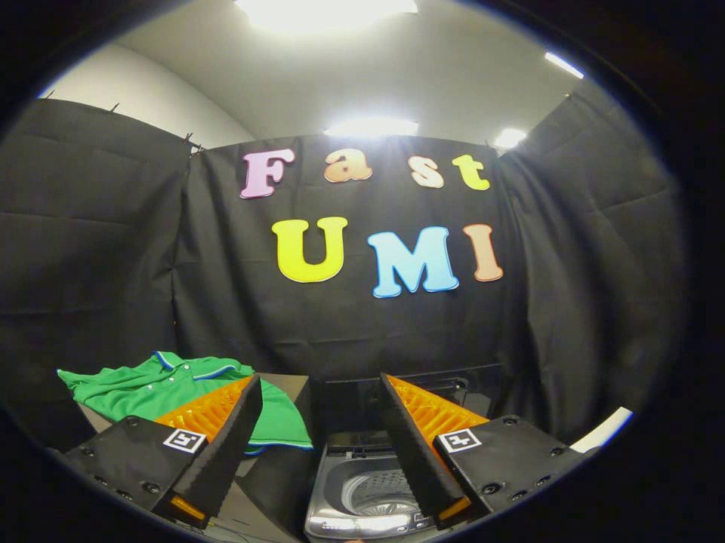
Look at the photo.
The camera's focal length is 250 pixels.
Distance between the green polo shirt @ (153, 388) and the spot at pixel (374, 240) please
The distance separating the green polo shirt @ (153, 388) and the spot at pixel (374, 240) is roughly 93.8 cm.
Checking: how far is the table @ (289, 385) from my camera right now?
The table @ (289, 385) has a depth from the camera of 38.8 cm.
How far is the spot at pixel (421, 314) located from the table @ (289, 385)?
The real-world distance between the spot at pixel (421, 314) and the table @ (289, 385) is approximately 68.3 cm.
Find the distance between the green polo shirt @ (153, 388) and the camera.
Relative to the camera, the green polo shirt @ (153, 388) sits at a depth of 22.8 cm.
Give me the depth of the spot at pixel (374, 240).
The spot at pixel (374, 240) has a depth from the camera of 102.1 cm.
What is the true 3D distance from the spot at pixel (418, 128) to the spot at pixel (438, 271)?
In the real scene, the spot at pixel (418, 128) and the spot at pixel (438, 271) are separated by 252.0 cm, point to point.
Could you tell me how far apart the spot at pixel (437, 127) and the spot at pixel (361, 242) really are?
The spot at pixel (437, 127) and the spot at pixel (361, 242) sit about 252.2 cm from each other.
